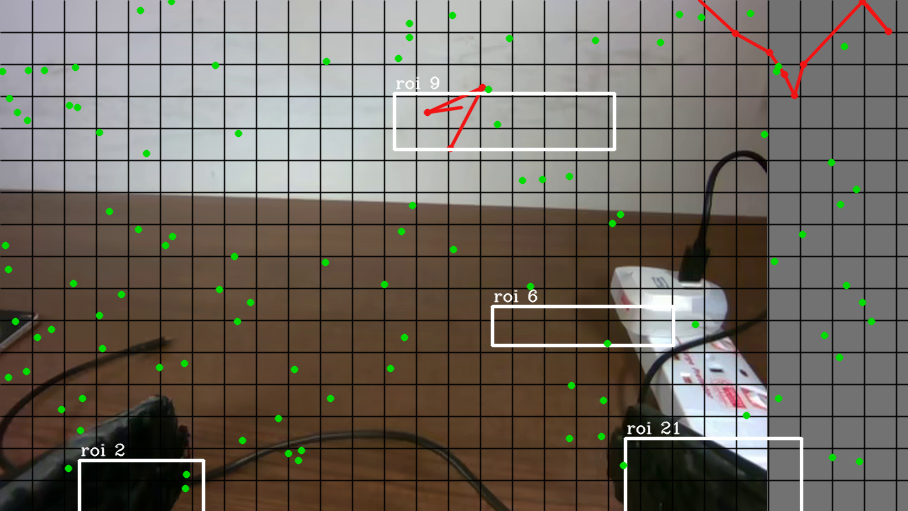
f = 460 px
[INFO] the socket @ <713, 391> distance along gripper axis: 15.8 centimetres
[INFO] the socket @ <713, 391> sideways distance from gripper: Right: 19.8 centimetres
